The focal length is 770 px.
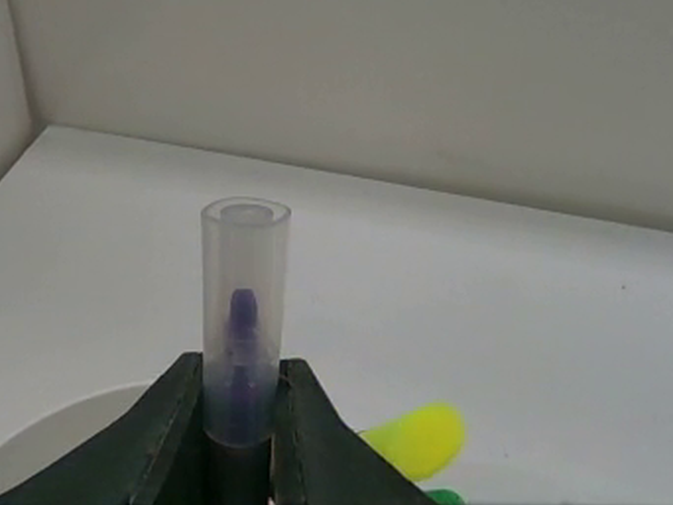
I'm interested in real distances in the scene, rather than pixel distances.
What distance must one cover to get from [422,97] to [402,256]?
0.306 feet

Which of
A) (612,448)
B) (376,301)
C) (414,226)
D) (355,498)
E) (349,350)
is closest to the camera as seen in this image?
(355,498)

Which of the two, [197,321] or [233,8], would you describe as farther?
[233,8]

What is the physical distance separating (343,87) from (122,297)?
7.03 inches

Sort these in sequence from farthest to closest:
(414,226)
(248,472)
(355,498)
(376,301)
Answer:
(414,226) > (376,301) > (248,472) > (355,498)

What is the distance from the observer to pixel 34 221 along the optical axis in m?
0.445

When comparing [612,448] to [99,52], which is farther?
[99,52]

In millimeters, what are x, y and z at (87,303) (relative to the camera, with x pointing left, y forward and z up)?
(133, 399, -27)

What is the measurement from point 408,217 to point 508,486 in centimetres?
18.6

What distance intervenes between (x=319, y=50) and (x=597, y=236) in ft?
0.646

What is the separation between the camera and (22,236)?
0.435m

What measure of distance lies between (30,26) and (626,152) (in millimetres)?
367

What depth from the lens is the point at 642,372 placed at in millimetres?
391

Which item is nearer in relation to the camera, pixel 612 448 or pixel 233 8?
pixel 612 448

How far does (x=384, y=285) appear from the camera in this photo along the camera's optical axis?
0.425 metres

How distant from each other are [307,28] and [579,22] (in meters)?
0.144

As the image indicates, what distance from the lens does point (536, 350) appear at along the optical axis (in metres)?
0.397

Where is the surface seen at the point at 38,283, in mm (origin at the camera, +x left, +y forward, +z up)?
(163, 407, -17)

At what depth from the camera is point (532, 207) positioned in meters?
0.490

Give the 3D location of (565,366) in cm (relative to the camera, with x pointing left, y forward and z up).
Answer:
(-11.3, 39.1, -5.7)

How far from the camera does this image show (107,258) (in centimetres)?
42.6

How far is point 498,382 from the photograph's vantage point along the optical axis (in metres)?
0.379

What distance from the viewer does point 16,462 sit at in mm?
224
